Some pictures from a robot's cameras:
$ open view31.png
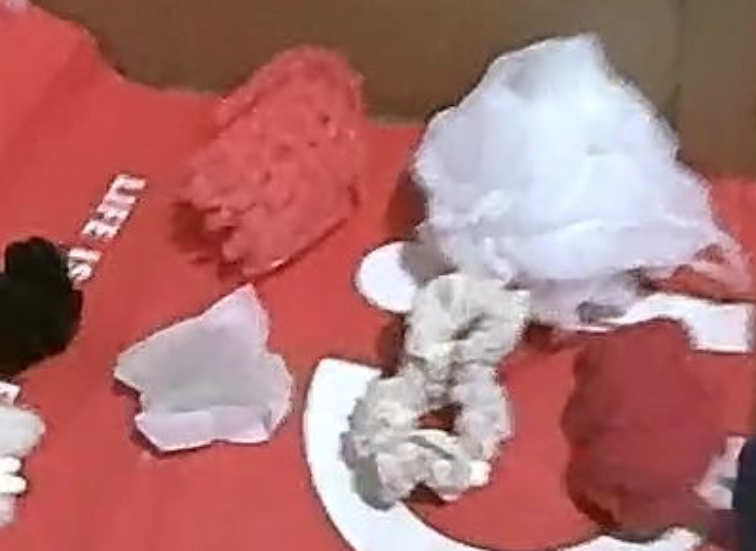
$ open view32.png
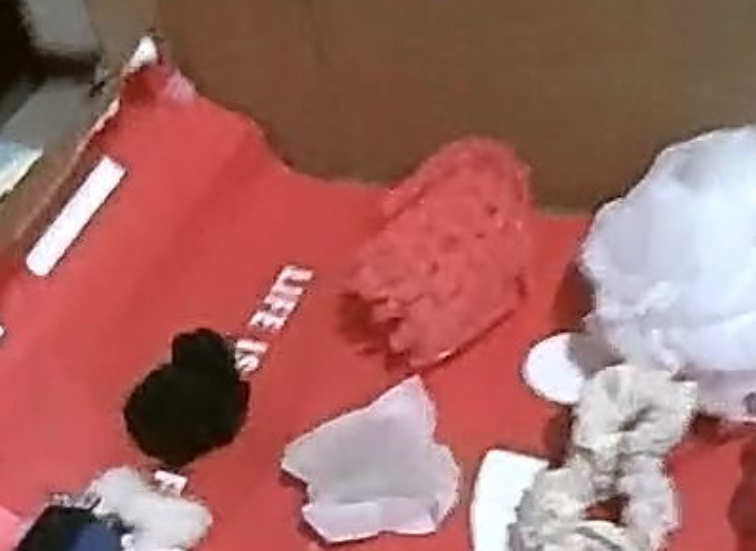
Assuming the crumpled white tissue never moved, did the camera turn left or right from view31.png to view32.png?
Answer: left
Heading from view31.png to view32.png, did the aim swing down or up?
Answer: up
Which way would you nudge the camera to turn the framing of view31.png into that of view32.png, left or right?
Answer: left
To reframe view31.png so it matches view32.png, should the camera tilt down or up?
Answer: up
